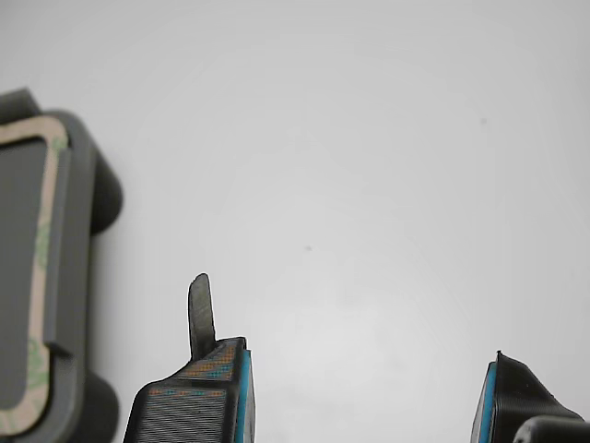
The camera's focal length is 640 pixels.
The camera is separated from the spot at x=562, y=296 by 29.1cm.
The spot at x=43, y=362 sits 23.6cm from the camera.
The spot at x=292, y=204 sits 32.7cm from the camera.
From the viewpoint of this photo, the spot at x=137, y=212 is 33.4cm away.
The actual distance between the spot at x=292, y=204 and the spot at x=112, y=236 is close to 9.8cm.
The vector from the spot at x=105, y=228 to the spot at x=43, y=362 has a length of 10.9cm.
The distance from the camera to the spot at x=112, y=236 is 32.9cm.
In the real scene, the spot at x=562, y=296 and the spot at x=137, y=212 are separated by 22.7cm, point to point.
